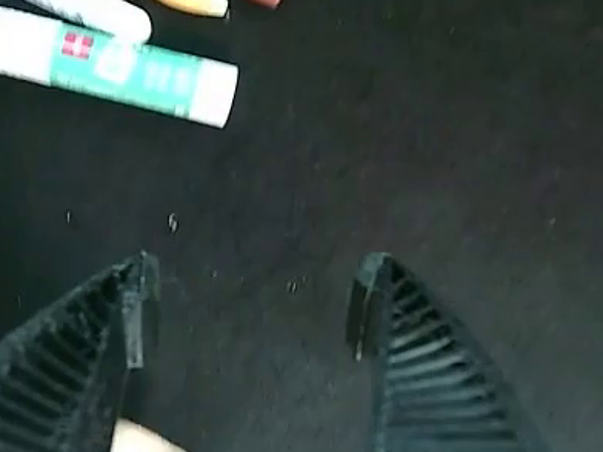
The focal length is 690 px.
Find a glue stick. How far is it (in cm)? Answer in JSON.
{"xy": [111, 65], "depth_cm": 22.6}
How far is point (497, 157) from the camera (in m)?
0.258
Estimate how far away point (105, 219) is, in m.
0.255
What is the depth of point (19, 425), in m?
0.091
